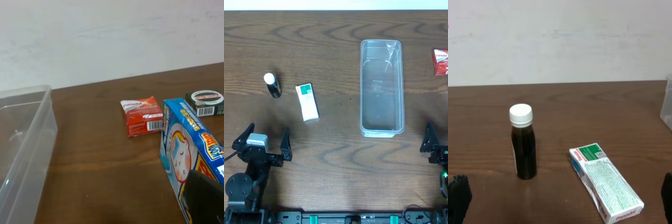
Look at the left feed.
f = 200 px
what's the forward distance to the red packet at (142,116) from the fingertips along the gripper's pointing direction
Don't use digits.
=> Twenty-five centimetres
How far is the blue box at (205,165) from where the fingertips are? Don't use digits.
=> Fourteen centimetres
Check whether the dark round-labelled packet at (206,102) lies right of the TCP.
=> Yes
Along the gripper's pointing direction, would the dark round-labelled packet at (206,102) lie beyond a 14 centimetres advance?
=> Yes
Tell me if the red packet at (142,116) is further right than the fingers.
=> Yes
